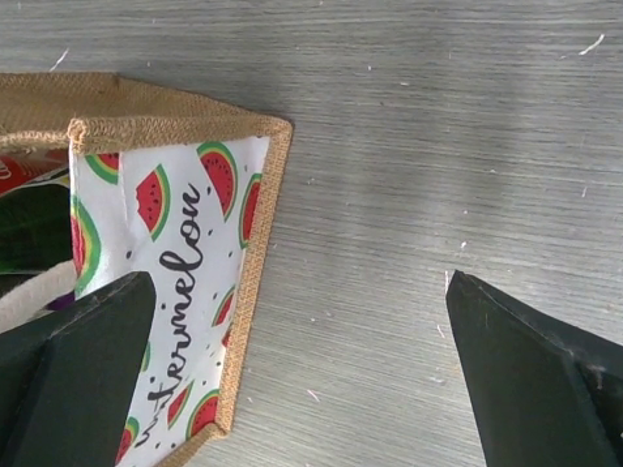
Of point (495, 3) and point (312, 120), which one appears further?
point (312, 120)

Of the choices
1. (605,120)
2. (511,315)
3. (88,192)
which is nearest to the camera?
(511,315)

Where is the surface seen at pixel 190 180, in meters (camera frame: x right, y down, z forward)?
(-0.056, -0.025, 0.237)

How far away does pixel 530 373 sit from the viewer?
0.318 feet

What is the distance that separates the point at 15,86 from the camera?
269mm

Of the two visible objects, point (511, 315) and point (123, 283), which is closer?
point (511, 315)

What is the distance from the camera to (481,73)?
254 millimetres

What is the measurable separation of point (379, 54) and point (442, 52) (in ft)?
0.109

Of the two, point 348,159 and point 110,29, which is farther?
point 110,29

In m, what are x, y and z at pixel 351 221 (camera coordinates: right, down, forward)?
(0.023, -0.007, 0.297)

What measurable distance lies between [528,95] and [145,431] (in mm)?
256

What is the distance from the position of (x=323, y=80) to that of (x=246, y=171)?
6.8 cm

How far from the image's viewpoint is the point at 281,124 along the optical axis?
0.976 feet

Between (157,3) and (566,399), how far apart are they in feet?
1.076

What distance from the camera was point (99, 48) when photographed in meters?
0.349

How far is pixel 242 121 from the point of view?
0.273m

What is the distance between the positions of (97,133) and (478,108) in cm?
18.1

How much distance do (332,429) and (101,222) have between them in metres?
0.210

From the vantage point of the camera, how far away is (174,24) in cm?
32.1

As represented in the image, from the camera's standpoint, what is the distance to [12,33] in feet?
1.248

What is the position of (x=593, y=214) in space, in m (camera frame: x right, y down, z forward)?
(0.135, -0.009, 0.245)

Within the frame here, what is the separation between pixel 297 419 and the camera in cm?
33.8

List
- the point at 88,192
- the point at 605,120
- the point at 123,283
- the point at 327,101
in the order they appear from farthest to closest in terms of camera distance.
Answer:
the point at 327,101 > the point at 605,120 > the point at 88,192 > the point at 123,283
